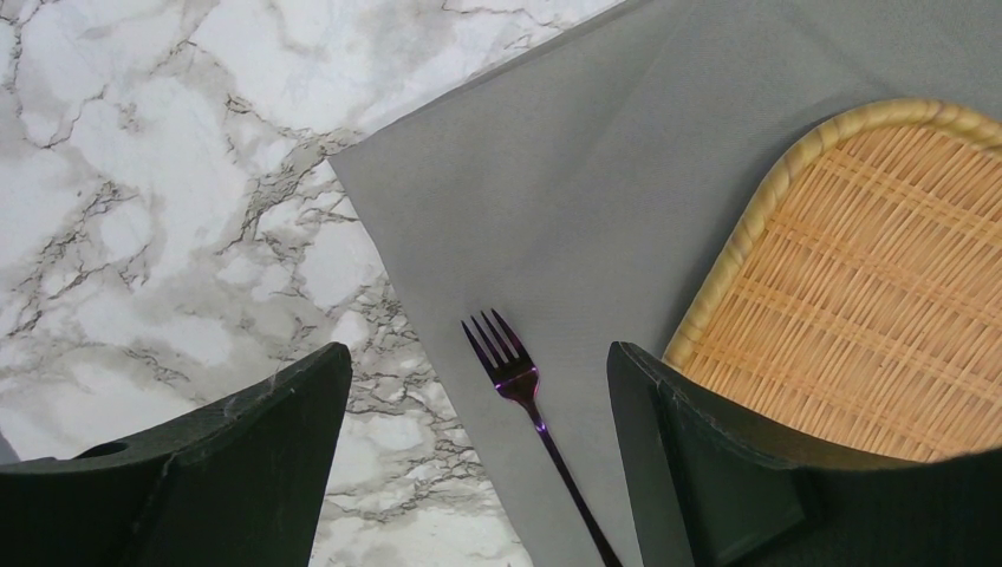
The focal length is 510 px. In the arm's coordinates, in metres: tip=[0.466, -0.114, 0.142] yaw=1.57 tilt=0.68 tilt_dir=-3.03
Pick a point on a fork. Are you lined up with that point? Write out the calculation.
Fork: pixel (513, 372)
Spot straight below the gripper: (510, 282)
Gap right in the image ≈ 0.001 m
Gap up in the image ≈ -0.048 m
Image right, in the arm's axes = (cos(yaw), sin(yaw)) = (cos(1.57), sin(1.57)) = (0.001, 1.000)
Image up, in the arm's axes = (-sin(yaw), cos(yaw)) = (-1.000, 0.001)
Move = gap right × image right + gap up × image up = 0.001 × (0.001, 1.000) + (-0.048) × (-1.000, 0.001) = (0.048, 0.001) m
New position = tip + move = (0.466, -0.114) + (0.048, 0.001) = (0.514, -0.113) m
Distance to move = √(0.048² + 0.001²) = 0.048 m
Lined up (within 0.02 m)? 0.048 ≥ 0.02, so no
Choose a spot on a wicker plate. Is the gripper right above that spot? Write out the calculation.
Wicker plate: pixel (840, 331)
Spot straight below the gripper: (510, 282)
Gap right in the image ≈ 0.160 m
Gap up in the image ≈ -0.020 m
Image right, in the arm's axes = (cos(yaw), sin(yaw)) = (cos(1.57), sin(1.57)) = (0.001, 1.000)
Image up, in the arm's axes = (-sin(yaw), cos(yaw)) = (-1.000, 0.001)
Move = gap right × image right + gap up × image up = 0.160 × (0.001, 1.000) + (-0.020) × (-1.000, 0.001) = (0.020, 0.160) m
New position = tip + move = (0.466, -0.114) + (0.020, 0.160) = (0.486, 0.046) m
Distance to move = √(0.020² + 0.160²) = 0.161 m
Lined up (within 0.02 m)? 0.161 ≥ 0.02, so no
